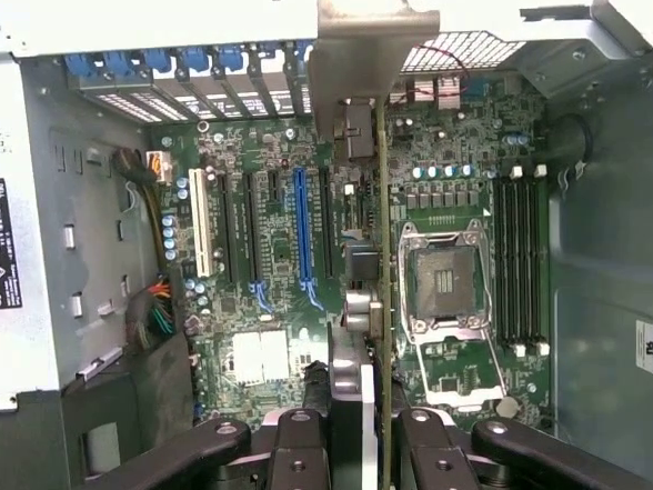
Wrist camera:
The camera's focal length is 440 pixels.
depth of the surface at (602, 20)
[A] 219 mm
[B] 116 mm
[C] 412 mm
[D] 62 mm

A

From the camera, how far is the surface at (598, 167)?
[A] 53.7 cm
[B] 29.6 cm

B

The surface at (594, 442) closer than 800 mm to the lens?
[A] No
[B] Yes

B

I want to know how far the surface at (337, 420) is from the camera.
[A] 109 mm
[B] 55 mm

A

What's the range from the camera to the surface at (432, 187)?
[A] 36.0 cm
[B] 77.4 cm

A

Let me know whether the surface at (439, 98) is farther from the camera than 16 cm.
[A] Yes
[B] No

A

